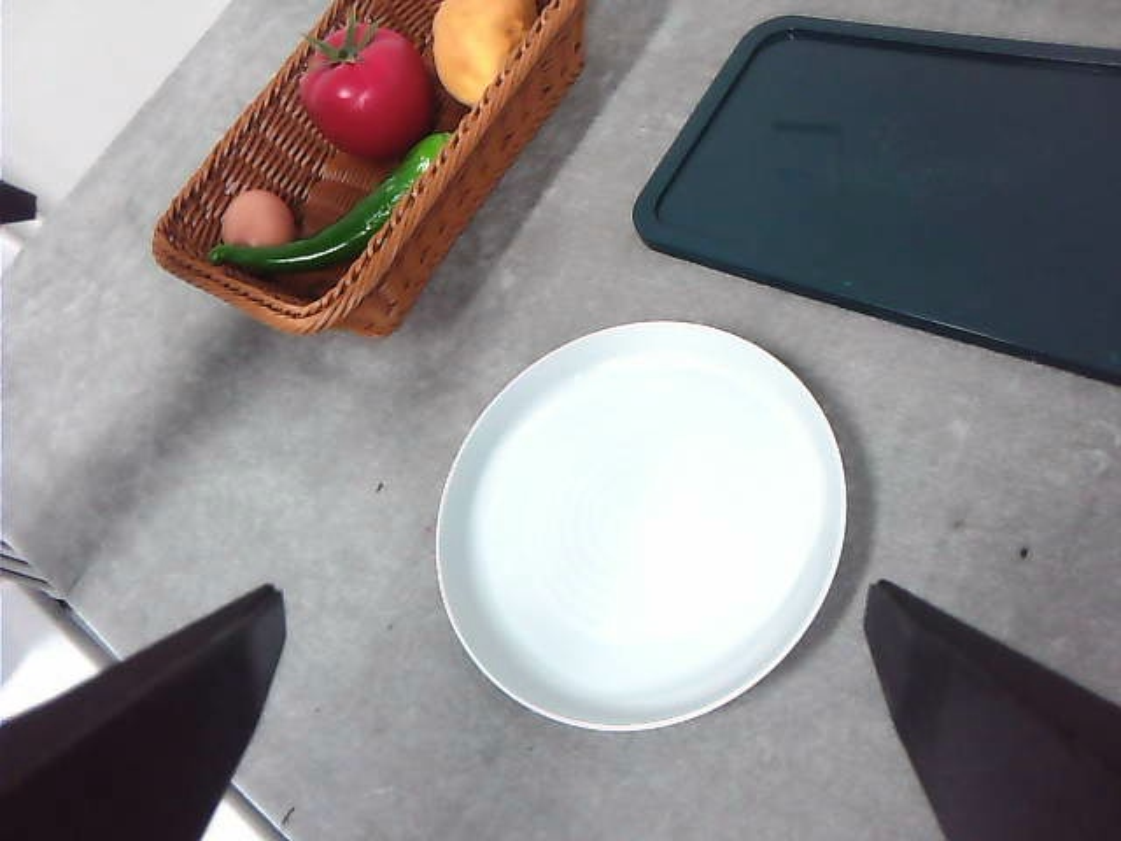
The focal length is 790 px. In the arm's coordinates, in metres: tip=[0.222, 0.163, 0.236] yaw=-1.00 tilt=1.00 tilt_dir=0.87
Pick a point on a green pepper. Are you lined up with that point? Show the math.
Green pepper: at (335, 230)
Where the gripper would land if lowered vertically: (813, 787)
Error right in the picture ~ -0.218 m
Error up in the picture ~ 0.297 m
Picture right, in the arm's axes = (cos(yaw), sin(yaw)) = (cos(-1.00), sin(-1.00)) = (0.540, -0.841)
Picture up, in the arm's axes = (-sin(yaw), cos(yaw)) = (0.841, 0.540)
Move = error right * picture right + error up * picture up = -0.218 * (0.540, -0.841) + 0.297 * (0.841, 0.540) = (0.132, 0.344) m
Goal = tip + move = (0.222, 0.163) + (0.132, 0.344) = (0.354, 0.507) m
Distance to move = sqrt(0.132**2 + 0.344**2) = 0.368 m
Lined up (within 0.02 m)? 0.368 >= 0.02, so no
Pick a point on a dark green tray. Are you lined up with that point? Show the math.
Dark green tray: at (911, 176)
Where the gripper would land if lowered vertically: (813, 787)
Error right in the picture ~ 0.088 m
Error up in the picture ~ 0.263 m
Picture right, in the arm's axes = (cos(yaw), sin(yaw)) = (cos(-1.00), sin(-1.00)) = (0.540, -0.841)
Picture up, in the arm's axes = (-sin(yaw), cos(yaw)) = (0.841, 0.540)
Move = error right * picture right + error up * picture up = 0.088 * (0.540, -0.841) + 0.263 * (0.841, 0.540) = (0.269, 0.068) m
Goal = tip + move = (0.222, 0.163) + (0.269, 0.068) = (0.491, 0.231) m
Distance to move = sqrt(0.269**2 + 0.068**2) = 0.277 m
Lined up (within 0.02 m)? 0.277 >= 0.02, so no
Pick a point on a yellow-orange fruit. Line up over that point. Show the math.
Yellow-orange fruit: at (477, 35)
Where the gripper would land if lowered vertically: (813, 787)
Error right in the picture ~ -0.117 m
Error up in the picture ~ 0.391 m
Picture right, in the arm's axes = (cos(yaw), sin(yaw)) = (cos(-1.00), sin(-1.00)) = (0.540, -0.841)
Picture up, in the arm's axes = (-sin(yaw), cos(yaw)) = (0.841, 0.540)
Move = error right * picture right + error up * picture up = -0.117 * (0.540, -0.841) + 0.391 * (0.841, 0.540) = (0.266, 0.310) m
Goal = tip + move = (0.222, 0.163) + (0.266, 0.310) = (0.488, 0.473) m
Distance to move = sqrt(0.266**2 + 0.310**2) = 0.408 m
Lined up already (within 0.02 m)? 0.408 >= 0.02, so no
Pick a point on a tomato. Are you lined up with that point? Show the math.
Tomato: at (370, 91)
Where the gripper would land if lowered vertically: (813, 787)
Error right in the picture ~ -0.190 m
Error up in the picture ~ 0.378 m
Picture right, in the arm's axes = (cos(yaw), sin(yaw)) = (cos(-1.00), sin(-1.00)) = (0.540, -0.841)
Picture up, in the arm's axes = (-sin(yaw), cos(yaw)) = (0.841, 0.540)
Move = error right * picture right + error up * picture up = -0.190 * (0.540, -0.841) + 0.378 * (0.841, 0.540) = (0.215, 0.364) m
Goal = tip + move = (0.222, 0.163) + (0.215, 0.364) = (0.437, 0.527) m
Distance to move = sqrt(0.215**2 + 0.364**2) = 0.423 m
Lined up (within 0.02 m)? 0.423 >= 0.02, so no
